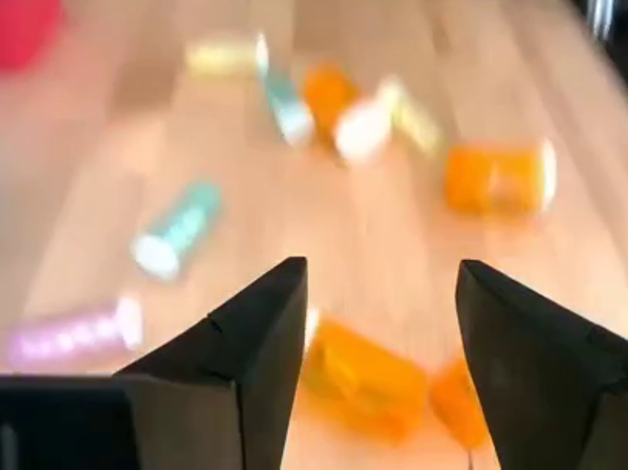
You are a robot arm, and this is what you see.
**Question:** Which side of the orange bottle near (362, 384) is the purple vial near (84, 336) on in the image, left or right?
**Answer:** left

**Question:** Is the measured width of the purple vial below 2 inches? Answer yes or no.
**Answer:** Yes.

